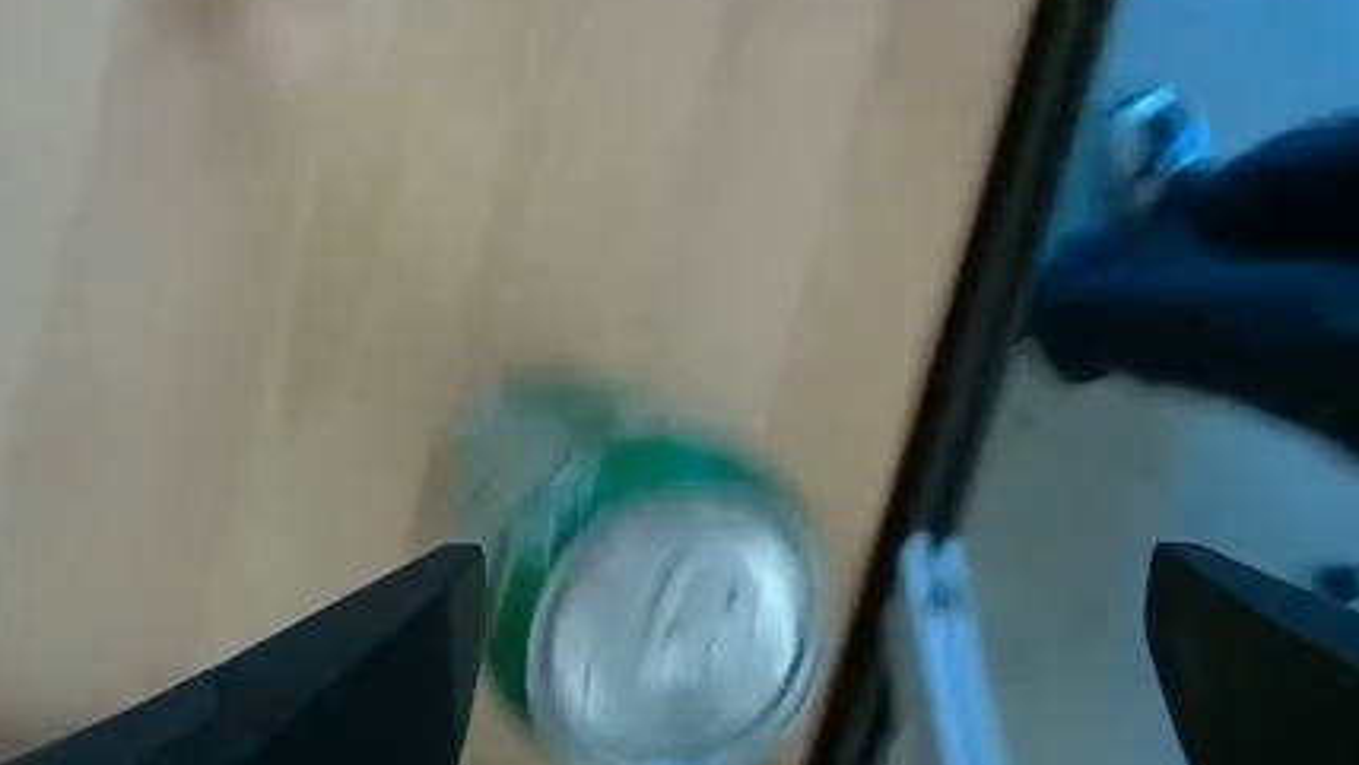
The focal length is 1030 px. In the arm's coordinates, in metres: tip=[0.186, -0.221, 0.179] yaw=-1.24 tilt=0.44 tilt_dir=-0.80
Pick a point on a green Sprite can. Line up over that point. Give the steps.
Green Sprite can: at (642, 528)
Going straight down, the gripper lands at: (479, 374)
Gap right in the image: about 0.006 m
Gap up in the image: about -0.013 m
Image right, in the arm's axes = (cos(yaw), sin(yaw)) = (cos(-1.24), sin(-1.24)) = (0.325, -0.946)
Image up, in the arm's axes = (-sin(yaw), cos(yaw)) = (0.946, 0.325)
Move = gap right * image right + gap up * image up = 0.006 * (0.325, -0.946) + (-0.013) * (0.946, 0.325) = (-0.010, -0.010) m
Goal = tip + move = (0.186, -0.221) + (-0.010, -0.010) = (0.176, -0.231) m
Distance to move = sqrt((-0.010)^2 + (-0.010)^2) = 0.014 m
Lined up already (within 0.02 m)? 0.014 < 0.02, so yes
